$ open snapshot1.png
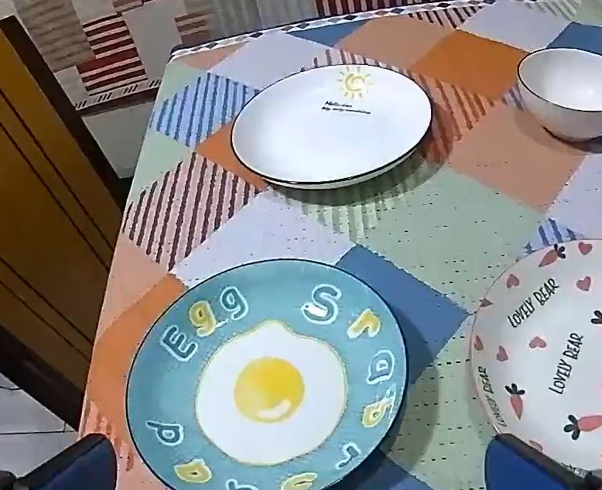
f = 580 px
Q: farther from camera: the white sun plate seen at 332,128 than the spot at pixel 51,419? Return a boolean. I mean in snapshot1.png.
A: false
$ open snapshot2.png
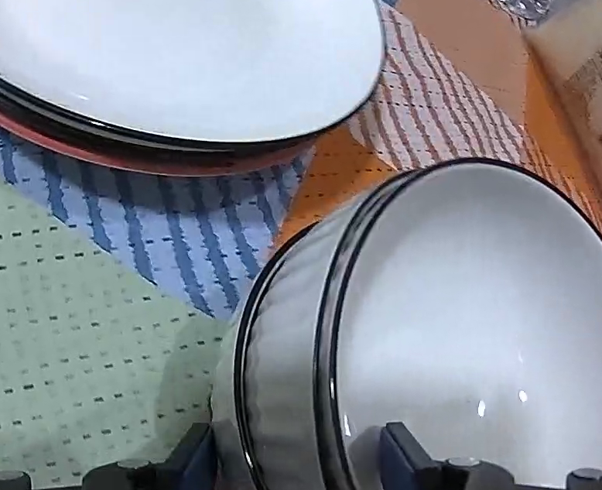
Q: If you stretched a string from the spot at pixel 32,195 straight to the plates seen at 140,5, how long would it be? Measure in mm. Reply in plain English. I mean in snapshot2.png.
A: I'd say 90 millimetres.
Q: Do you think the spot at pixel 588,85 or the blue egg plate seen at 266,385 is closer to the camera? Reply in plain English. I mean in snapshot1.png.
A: Going with the blue egg plate seen at 266,385.
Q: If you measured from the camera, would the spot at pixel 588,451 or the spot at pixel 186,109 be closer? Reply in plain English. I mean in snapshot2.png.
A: Should be the spot at pixel 588,451.
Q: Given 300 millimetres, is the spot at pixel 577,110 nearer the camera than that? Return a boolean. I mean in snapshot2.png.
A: false
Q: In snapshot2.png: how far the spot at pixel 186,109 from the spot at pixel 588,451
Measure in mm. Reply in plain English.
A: Approximately 180 millimetres.
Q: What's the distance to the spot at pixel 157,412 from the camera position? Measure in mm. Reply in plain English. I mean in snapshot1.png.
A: I'd estimate 398 millimetres.
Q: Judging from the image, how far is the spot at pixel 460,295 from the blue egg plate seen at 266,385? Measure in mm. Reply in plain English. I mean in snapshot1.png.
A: Just about 164 millimetres.
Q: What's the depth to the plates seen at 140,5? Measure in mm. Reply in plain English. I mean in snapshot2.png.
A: The depth is 217 millimetres.
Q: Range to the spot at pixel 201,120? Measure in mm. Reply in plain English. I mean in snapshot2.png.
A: 204 millimetres from the camera.
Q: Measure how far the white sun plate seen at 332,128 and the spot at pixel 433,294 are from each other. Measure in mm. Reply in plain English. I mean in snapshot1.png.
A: Approximately 243 millimetres.
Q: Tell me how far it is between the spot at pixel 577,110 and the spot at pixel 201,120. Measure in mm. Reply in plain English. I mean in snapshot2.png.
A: Estimated: 322 millimetres.
